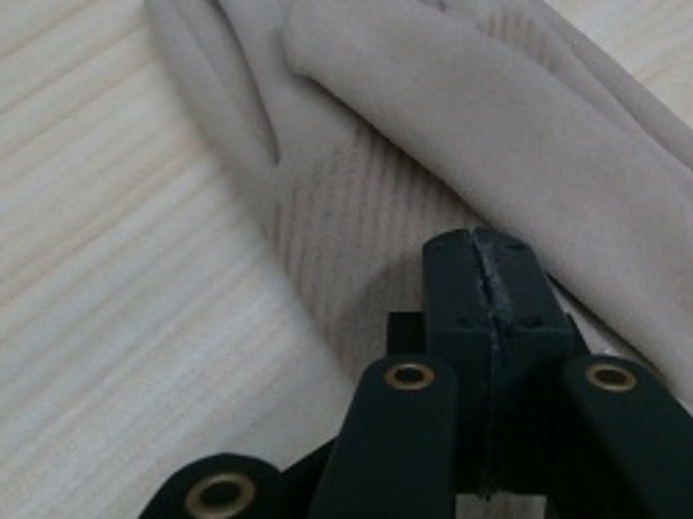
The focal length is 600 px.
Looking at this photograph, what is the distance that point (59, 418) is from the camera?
0.12 metres

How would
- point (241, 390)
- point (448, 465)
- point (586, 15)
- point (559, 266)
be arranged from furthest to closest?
1. point (586, 15)
2. point (241, 390)
3. point (559, 266)
4. point (448, 465)

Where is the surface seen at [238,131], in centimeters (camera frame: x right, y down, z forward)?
(-2.0, -2.4, 11.4)

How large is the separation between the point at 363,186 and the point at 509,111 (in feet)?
0.10

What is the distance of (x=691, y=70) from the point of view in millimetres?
133

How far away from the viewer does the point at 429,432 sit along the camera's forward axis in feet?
0.20

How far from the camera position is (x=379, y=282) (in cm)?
9.7

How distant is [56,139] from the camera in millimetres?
138

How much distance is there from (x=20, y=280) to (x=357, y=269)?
7.2cm

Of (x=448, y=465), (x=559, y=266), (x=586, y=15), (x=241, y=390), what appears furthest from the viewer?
(x=586, y=15)

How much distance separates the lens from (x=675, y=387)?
0.292 ft

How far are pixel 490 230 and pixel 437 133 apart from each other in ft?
0.07

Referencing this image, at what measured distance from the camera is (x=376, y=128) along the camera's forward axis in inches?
4.40

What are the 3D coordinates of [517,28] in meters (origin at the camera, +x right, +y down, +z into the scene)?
(0.038, -0.051, 0.126)

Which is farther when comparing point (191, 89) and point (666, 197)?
point (191, 89)

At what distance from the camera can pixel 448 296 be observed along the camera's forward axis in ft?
0.27

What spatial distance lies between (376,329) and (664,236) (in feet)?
0.16

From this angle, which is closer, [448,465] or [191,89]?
[448,465]

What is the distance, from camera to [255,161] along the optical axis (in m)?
0.11

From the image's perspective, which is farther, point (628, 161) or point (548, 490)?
point (628, 161)

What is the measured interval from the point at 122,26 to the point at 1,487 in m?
0.10

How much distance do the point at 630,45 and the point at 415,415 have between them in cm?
11.7

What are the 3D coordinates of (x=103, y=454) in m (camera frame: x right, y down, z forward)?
(-0.043, 0.035, 0.113)
